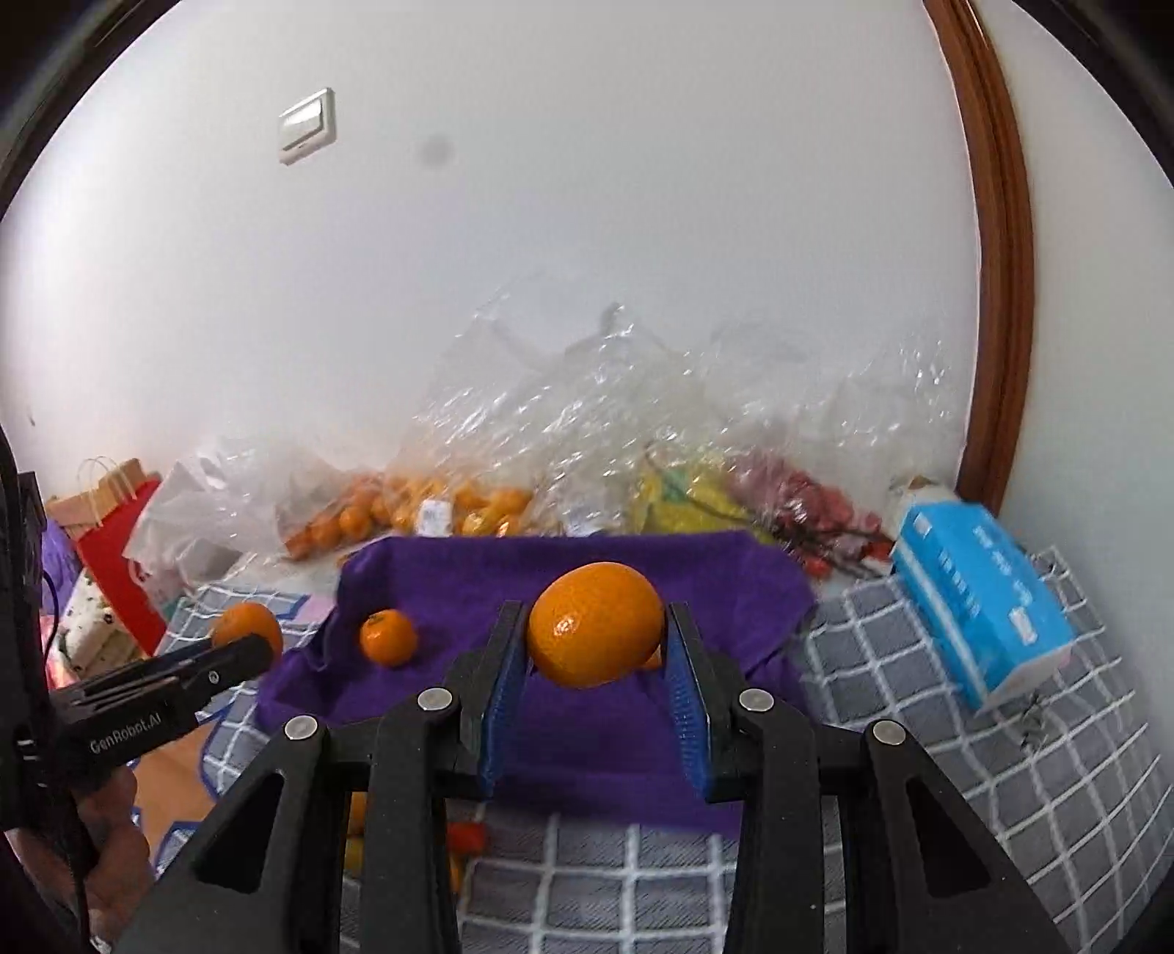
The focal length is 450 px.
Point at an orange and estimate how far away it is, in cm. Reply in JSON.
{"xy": [596, 621], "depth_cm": 10.2}
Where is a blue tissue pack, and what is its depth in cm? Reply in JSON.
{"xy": [963, 601], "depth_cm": 21.5}
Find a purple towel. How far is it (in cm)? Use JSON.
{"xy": [593, 753], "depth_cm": 23.3}
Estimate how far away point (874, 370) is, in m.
0.410
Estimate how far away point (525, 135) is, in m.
0.335
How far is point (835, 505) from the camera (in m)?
0.359
